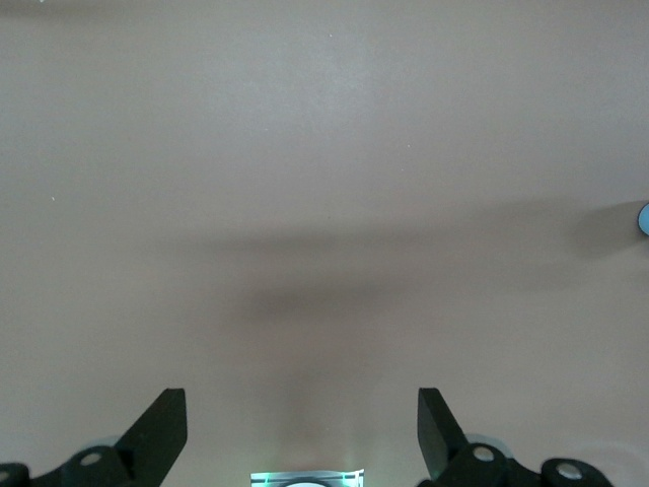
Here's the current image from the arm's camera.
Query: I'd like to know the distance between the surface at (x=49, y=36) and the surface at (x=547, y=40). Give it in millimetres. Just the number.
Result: 643
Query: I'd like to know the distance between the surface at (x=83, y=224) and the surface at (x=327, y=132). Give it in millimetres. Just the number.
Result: 369
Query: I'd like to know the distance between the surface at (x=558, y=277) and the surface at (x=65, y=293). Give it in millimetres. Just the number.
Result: 751
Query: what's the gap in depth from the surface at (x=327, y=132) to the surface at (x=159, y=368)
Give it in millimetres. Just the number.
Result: 81
